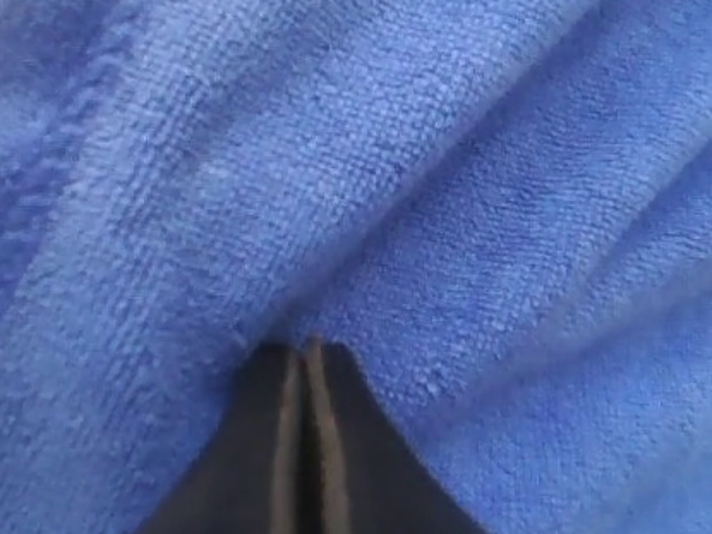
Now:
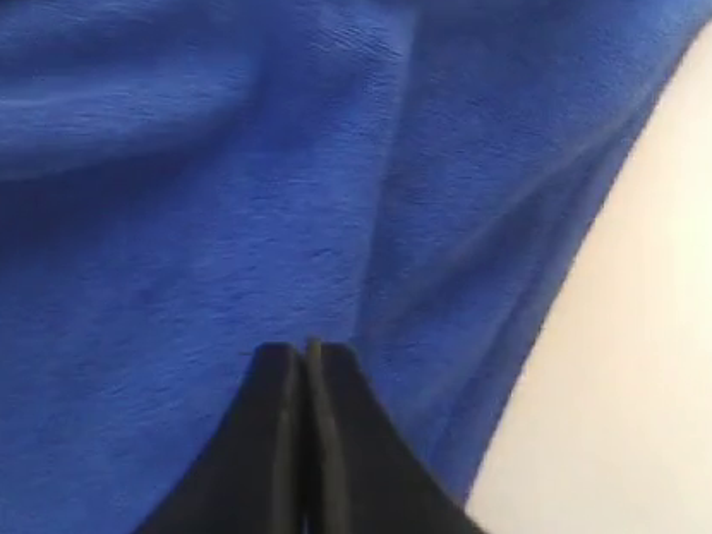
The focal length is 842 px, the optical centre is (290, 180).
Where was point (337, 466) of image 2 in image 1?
on the gripper
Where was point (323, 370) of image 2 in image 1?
on the gripper
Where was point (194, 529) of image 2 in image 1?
on the gripper
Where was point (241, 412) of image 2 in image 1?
on the gripper
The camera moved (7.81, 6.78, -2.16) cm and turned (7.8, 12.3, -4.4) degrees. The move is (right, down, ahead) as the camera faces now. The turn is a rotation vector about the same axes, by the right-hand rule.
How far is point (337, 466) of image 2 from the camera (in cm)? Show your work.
Match in image 1: it moves with the camera, so can't triangulate
Depth ≈ 8.4 cm
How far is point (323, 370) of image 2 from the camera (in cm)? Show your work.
Match in image 1: it moves with the camera, so can't triangulate
Depth ≈ 10.5 cm
